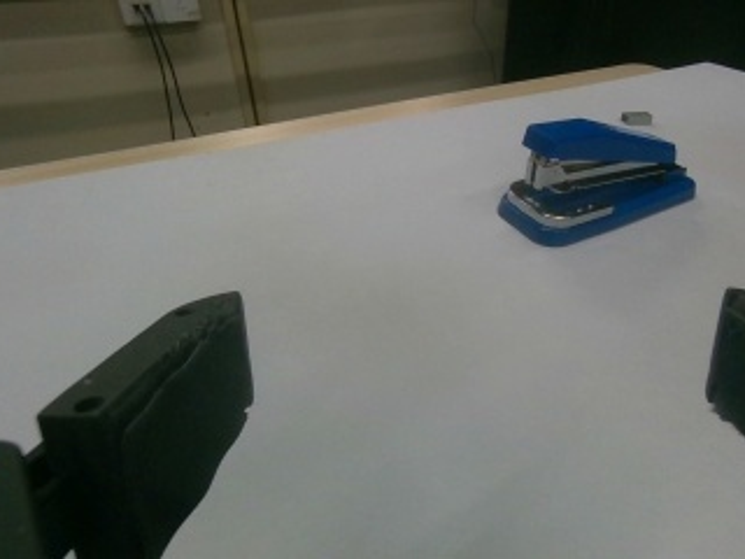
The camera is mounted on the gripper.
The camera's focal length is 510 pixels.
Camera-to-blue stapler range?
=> 30.5 centimeters
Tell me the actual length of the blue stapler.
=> 11.4 centimeters
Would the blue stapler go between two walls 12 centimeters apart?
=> yes
